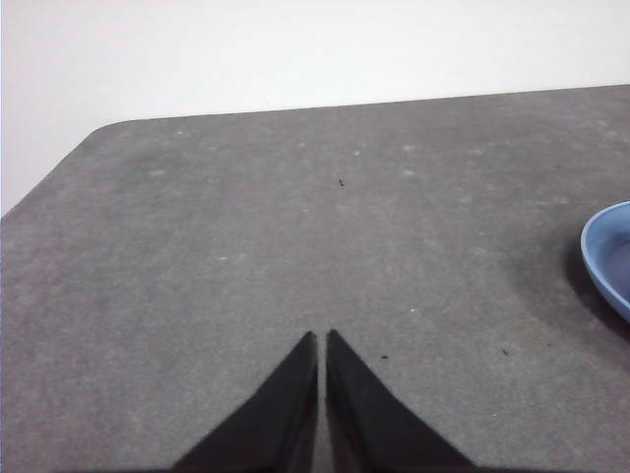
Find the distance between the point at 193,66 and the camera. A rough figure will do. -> About 66 centimeters.
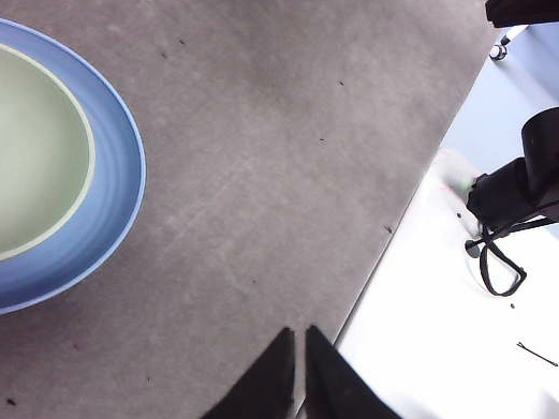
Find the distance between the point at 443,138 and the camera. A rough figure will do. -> About 56 centimeters.
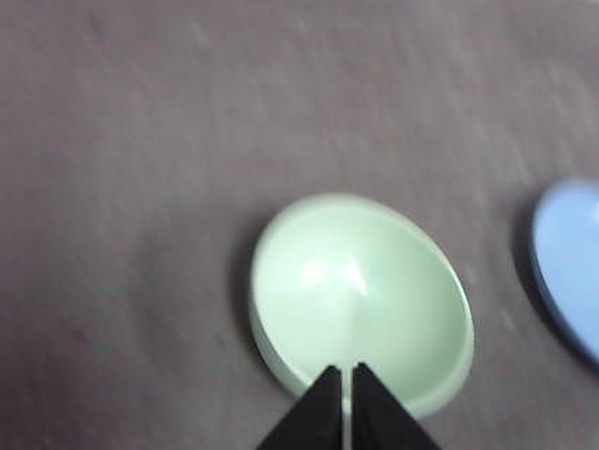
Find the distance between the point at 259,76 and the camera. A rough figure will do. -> About 51 centimeters.
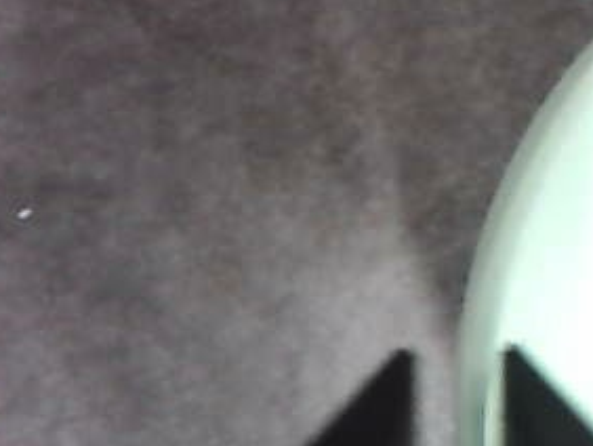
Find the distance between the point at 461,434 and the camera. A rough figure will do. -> About 11 centimeters.
